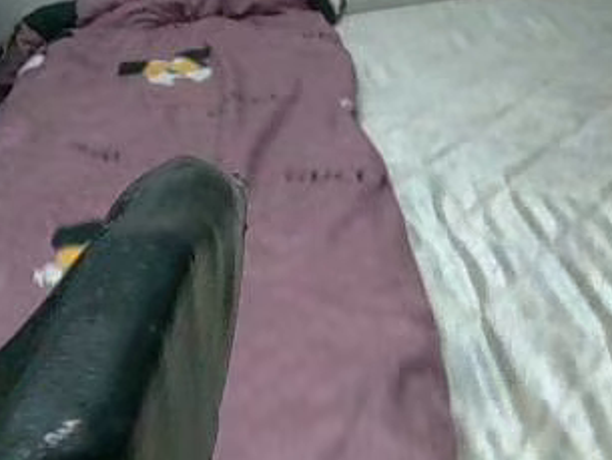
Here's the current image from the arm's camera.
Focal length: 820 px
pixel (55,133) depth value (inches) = 38.7
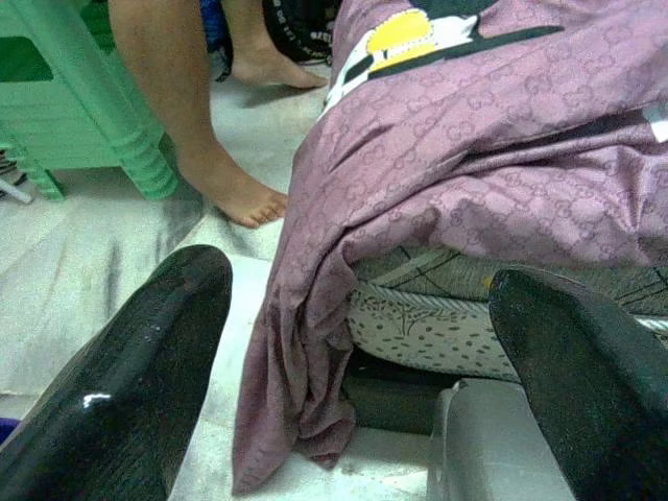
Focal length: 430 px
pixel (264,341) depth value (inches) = 15.3
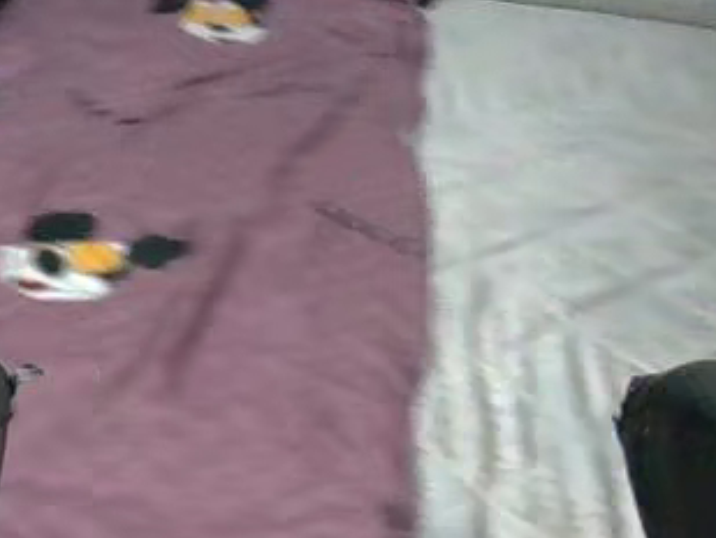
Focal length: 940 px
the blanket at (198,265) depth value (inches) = 27.2
